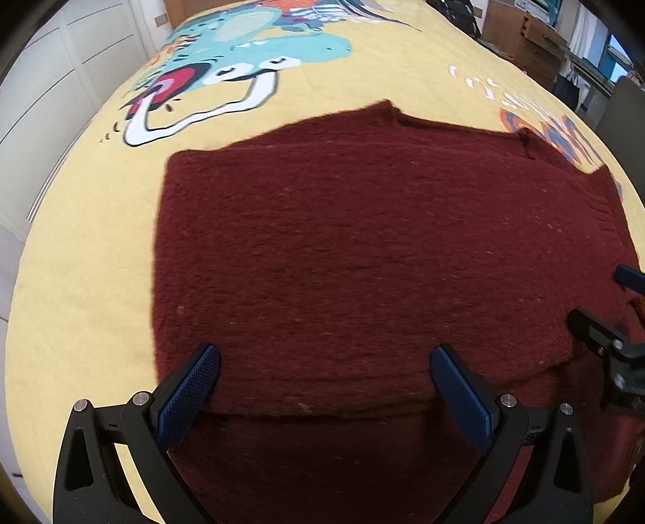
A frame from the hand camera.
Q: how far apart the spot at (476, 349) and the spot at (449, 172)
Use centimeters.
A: 12.2
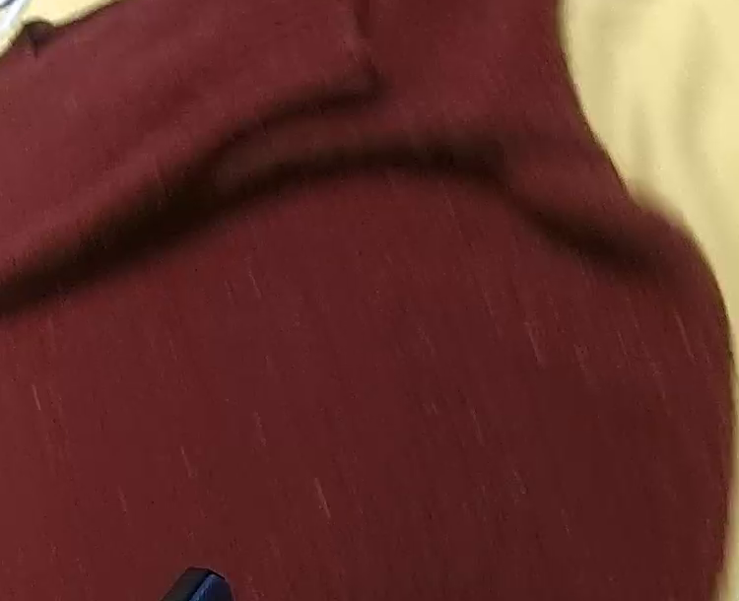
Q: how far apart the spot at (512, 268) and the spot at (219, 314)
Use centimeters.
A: 9.0
